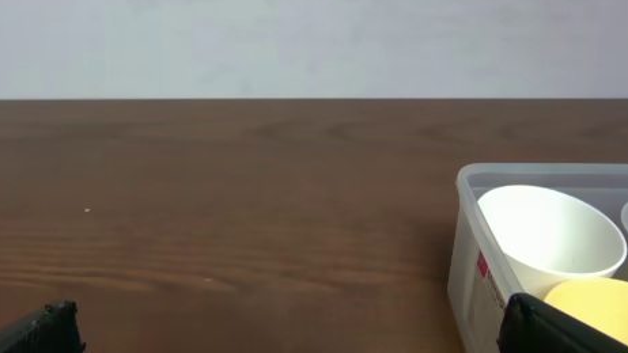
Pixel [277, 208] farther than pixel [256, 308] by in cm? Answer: 9.5 cm
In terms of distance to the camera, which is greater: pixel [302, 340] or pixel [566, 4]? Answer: Pixel [566, 4]
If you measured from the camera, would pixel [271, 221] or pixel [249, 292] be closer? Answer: Pixel [249, 292]
